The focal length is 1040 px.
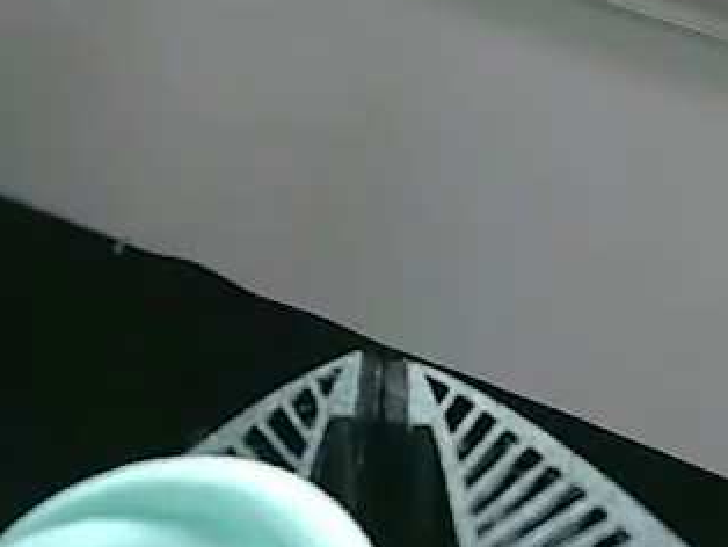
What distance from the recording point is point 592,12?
39.3 centimetres

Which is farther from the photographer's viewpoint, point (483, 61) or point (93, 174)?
point (93, 174)

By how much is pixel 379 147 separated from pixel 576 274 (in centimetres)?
11.1

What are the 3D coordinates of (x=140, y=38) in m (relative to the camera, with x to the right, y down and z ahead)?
(-0.108, -0.115, 0.517)

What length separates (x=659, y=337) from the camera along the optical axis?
49.1cm

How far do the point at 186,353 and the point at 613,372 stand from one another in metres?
0.231

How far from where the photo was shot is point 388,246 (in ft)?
1.750

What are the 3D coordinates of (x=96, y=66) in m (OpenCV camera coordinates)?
(-0.136, -0.106, 0.545)

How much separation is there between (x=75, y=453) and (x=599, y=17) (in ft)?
1.060

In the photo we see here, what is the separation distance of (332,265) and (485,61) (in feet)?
0.558

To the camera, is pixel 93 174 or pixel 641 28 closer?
pixel 641 28

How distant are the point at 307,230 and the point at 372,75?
11.6cm

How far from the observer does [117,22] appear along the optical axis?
1.693ft

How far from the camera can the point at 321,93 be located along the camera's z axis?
0.486m

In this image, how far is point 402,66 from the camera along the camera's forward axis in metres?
0.453

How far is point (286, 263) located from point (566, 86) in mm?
213

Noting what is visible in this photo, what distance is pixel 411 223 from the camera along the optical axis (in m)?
0.516

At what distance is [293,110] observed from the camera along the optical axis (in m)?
0.501

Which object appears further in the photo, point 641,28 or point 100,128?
point 100,128

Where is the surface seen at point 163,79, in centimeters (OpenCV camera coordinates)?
(-9.9, -9.7, 52.8)

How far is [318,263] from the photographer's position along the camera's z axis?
56.7 centimetres
